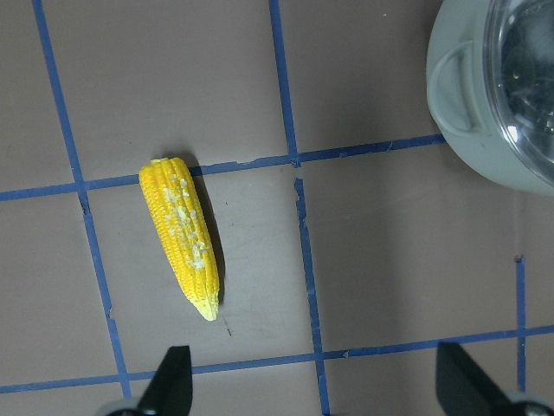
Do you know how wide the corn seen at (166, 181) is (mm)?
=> 47
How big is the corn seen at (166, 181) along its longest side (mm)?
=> 182
